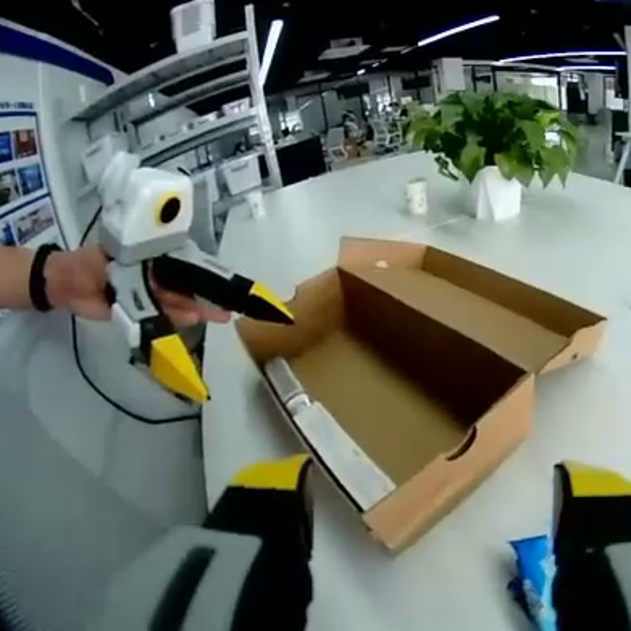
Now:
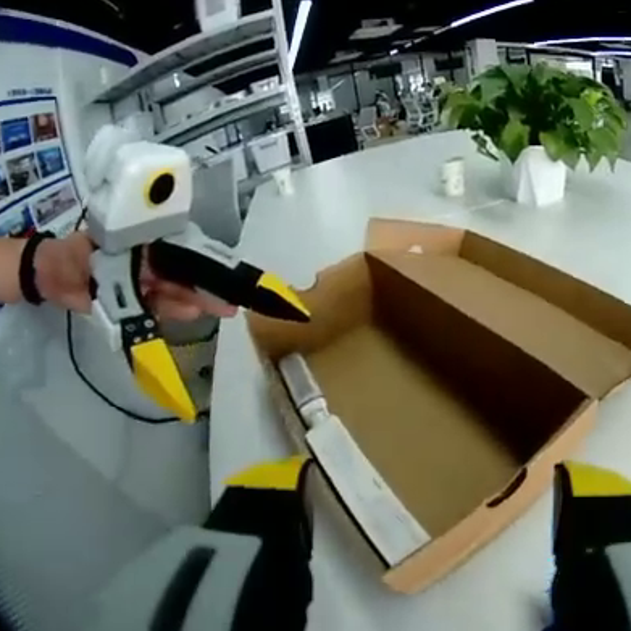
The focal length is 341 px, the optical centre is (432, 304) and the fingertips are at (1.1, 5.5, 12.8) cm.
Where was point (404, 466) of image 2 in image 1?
[378, 437]
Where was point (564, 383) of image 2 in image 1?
[507, 364]
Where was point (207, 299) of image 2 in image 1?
[205, 306]
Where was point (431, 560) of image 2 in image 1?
[401, 508]
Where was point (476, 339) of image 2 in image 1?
[435, 336]
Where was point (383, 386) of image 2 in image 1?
[356, 381]
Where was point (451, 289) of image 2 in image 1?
[413, 296]
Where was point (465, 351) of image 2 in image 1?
[426, 345]
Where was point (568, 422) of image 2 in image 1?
[508, 392]
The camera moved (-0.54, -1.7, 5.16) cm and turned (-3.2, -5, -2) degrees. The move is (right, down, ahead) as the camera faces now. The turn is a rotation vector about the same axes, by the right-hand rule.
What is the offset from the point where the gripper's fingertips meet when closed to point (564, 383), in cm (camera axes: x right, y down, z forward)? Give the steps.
Match in image 1: (507, 364)
Lens distortion: too large to triangulate
Estimated depth ≈ 19.9 cm
Right of the camera ≈ 8.3 cm
Down from the camera ≈ 4.9 cm
Offset = (right, down, depth) - fingertips = (8.3, 4.9, 19.9) - (1.1, 5.5, 12.8) = (7.2, -0.6, 7.1) cm
Between the fingers? no
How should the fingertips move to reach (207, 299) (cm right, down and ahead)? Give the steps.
Match in image 1: (205, 306)
Lens distortion: too large to triangulate
Estimated depth ≈ 22.3 cm
Right of the camera ≈ -17.5 cm
Down from the camera ≈ -0.4 cm
Offset = (right, down, depth) - fingertips = (-17.5, -0.4, 22.3) - (1.1, 5.5, 12.8) = (-18.6, -5.9, 9.5) cm
Between the fingers? no
